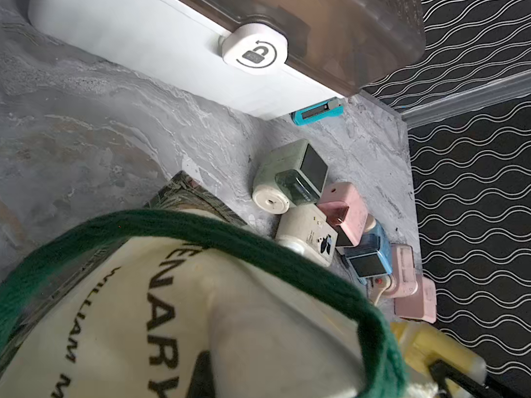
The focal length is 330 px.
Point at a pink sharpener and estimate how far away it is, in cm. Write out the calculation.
Position in the image: (417, 305)
Opposite edges: (394, 299), (436, 299)
Span in the image = 436 - 394 = 42 px
Real span ≈ 7.8 cm
Depth = focal length × real span / span in the image = 330 × 7.8 / 42 = 61.3 cm
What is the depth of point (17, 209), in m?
0.26
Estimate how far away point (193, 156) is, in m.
0.38
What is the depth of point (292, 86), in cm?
35.9
